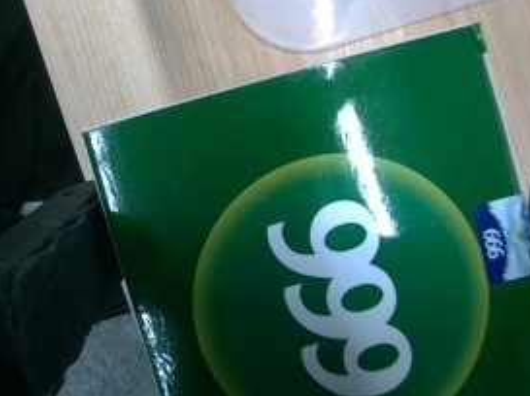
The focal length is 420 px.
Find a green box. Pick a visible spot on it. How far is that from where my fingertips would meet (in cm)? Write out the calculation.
Where the fingertips would meet: pixel (316, 189), depth ≈ 11.2 cm
Green box: pixel (327, 255), depth ≈ 7.8 cm
Forward = object depth - fingertip depth = 7.8 - 11.2 = -3.4 cm
Right of the fingertips ≈ -0.1 cm
Down from the fingertips ≈ 1.0 cm
Straight-line distance = sqrt(forward^2 + right^2 + down^2) = sqrt((-3.4)^2 + (-0.1)^2 + 1.0^2) = 3.5 cm
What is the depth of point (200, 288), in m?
0.080
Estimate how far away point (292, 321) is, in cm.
7.9
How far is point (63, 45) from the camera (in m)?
0.146
